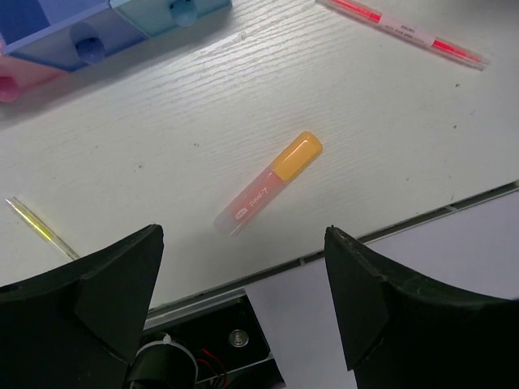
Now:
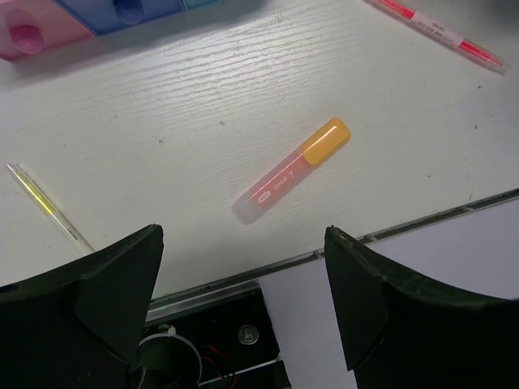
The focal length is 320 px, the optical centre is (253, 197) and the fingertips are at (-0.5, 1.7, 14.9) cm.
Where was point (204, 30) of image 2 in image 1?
[170, 55]
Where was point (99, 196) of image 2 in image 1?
[90, 220]
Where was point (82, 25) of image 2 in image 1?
[49, 67]
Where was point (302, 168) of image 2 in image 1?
[276, 184]
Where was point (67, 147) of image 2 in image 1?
[57, 179]
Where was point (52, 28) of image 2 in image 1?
[24, 75]
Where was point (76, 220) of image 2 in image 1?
[73, 243]
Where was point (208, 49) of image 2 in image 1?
[175, 74]
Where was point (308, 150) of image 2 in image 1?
[280, 166]
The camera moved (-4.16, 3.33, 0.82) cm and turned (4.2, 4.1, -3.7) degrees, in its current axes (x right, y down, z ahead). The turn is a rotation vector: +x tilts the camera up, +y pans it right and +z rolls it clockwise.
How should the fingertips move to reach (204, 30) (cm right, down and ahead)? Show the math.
In image 1: (170, 55)
Lens distortion: small
Corrected for the turn = (170, 55) rotated by (-4.2, -4.1, 3.7) degrees = (157, 74)
Parallax in x = 157 - 204 = -47 px
Pixels from centre = 157 - 253 = -96 px
Depth = (focal length · move right - pixels from centre · move ahead) / parallax = (320 · (-4.16) - (-96) · 0.82) / (-47) = (-1331.2 - (-78.72)) / (-47) = -1252.48 / (-47) = 26.6 cm
Right of the camera ≈ -4.1 cm
Down from the camera ≈ -14.1 cm
Offset = (right, down, depth) - fingertips = (-4.1, -14.1, 26.6) - (-0.5, 1.7, 14.9) = (-3.6, -15.8, 11.7) cm
If I closed now, would that point be between the fingertips? no
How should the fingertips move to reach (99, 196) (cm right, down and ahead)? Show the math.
In image 1: (90, 220)
Lens distortion: small
Corrected for the turn = (90, 220) rotated by (-4.2, -4.1, 3.7) degrees = (57, 233)
Parallax in x = 57 - 99 = -42 px
Pixels from centre = 57 - 253 = -196 px
Depth = (focal length · move right - pixels from centre · move ahead) / parallax = (320 · (-4.16) - (-196) · 0.82) / (-42) = (-1331.2 - (-160.72)) / (-42) = -1170.48 / (-42) = 27.9 cm
Right of the camera ≈ -13.6 cm
Down from the camera ≈ -0.1 cm
Offset = (right, down, depth) - fingertips = (-13.6, -0.1, 27.9) - (-0.5, 1.7, 14.9) = (-13.1, -1.8, 13.0) cm
If I closed now, would that point be between the fingertips? no
